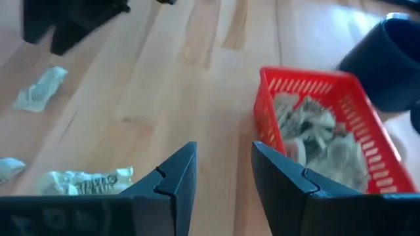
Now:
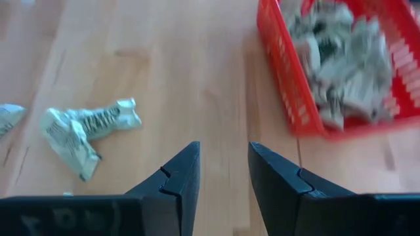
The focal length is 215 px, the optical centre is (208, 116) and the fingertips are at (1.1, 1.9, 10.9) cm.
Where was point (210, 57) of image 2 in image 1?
[209, 133]
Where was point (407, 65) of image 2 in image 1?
[380, 170]
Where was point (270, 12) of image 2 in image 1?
[264, 104]
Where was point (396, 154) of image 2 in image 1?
out of view
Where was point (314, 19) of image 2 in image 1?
[302, 117]
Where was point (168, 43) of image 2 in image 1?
[173, 115]
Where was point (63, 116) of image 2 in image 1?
[62, 179]
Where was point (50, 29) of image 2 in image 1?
[69, 90]
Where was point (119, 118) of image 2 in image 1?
[115, 186]
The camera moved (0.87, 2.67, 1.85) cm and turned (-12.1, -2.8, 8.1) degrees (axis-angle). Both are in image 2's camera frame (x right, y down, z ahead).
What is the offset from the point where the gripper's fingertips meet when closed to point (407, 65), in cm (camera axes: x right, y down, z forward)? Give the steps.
In image 1: (380, 170)
Lens distortion: small
With the camera's turn undone = (380, 170) rotated by (12.1, 2.8, -8.1) degrees = (397, 99)
Parallax in y = 99 − 65 = 34 px
Pixels from centre = 99 − 116 = -17 px
Depth = (focal length × move down − pixels from centre × move ahead) / parallax = (215 × 2.67 − (-17) × 1.85) / 34 = (574.05 − (-31.45)) / 34 = 605.5 / 34 = 17.8 cm
Right of the camera ≈ 16.7 cm
Down from the camera ≈ -4.3 cm
From the fingertips = (right, down, depth) − fingertips = (16.7, -4.3, 17.8) − (1.1, 1.9, 10.9) = (15.6, -6.2, 6.9) cm
Between the fingers? no
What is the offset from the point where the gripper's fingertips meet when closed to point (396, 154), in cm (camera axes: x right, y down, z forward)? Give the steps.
In image 1: out of view, so can't triangulate
Estimated depth ≈ 18.7 cm
Right of the camera ≈ 16.6 cm
Down from the camera ≈ 3.3 cm
From the fingertips = (right, down, depth) − fingertips = (16.6, 3.3, 18.7) − (1.1, 1.9, 10.9) = (15.5, 1.4, 7.8) cm
Between the fingers? no
